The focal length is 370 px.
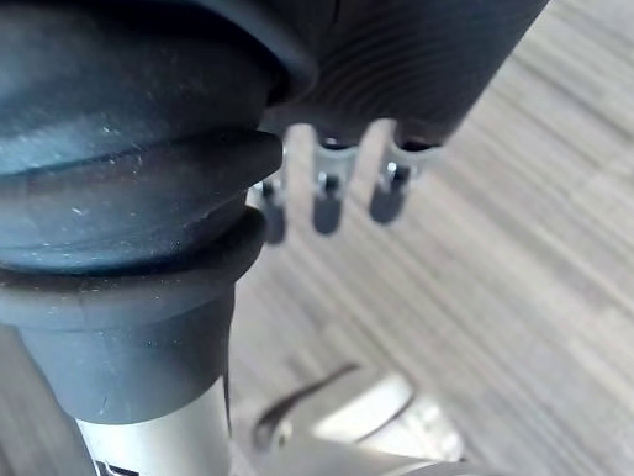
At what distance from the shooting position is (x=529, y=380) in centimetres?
51.8

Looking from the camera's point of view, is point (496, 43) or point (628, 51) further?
point (628, 51)

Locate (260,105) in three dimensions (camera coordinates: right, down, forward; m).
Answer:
(-0.009, -0.021, 0.061)

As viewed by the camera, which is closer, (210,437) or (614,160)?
(210,437)

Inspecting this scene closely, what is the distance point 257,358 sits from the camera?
52.8 cm

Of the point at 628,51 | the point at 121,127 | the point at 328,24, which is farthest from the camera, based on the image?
the point at 628,51

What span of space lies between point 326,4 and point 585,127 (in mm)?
737

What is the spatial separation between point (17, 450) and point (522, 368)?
0.724m

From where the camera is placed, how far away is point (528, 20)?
0.084m

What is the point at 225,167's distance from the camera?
5.2 cm

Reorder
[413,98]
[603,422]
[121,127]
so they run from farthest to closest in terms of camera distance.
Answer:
[603,422]
[413,98]
[121,127]

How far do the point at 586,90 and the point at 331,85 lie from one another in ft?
2.491

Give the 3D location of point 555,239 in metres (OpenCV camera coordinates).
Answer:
(0.353, 0.004, 0.584)

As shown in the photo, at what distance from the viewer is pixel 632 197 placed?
0.604 meters

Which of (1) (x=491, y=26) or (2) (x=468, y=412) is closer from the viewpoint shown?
(1) (x=491, y=26)

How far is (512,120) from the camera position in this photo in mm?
654

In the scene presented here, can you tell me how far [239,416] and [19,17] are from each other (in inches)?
21.44

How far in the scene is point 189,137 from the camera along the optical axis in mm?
49

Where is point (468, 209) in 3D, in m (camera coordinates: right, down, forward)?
(0.234, -0.044, 0.603)

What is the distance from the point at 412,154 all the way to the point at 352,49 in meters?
0.068

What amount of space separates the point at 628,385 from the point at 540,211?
0.261 meters

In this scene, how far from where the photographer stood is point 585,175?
24.32 inches

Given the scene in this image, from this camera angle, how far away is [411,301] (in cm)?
55.5
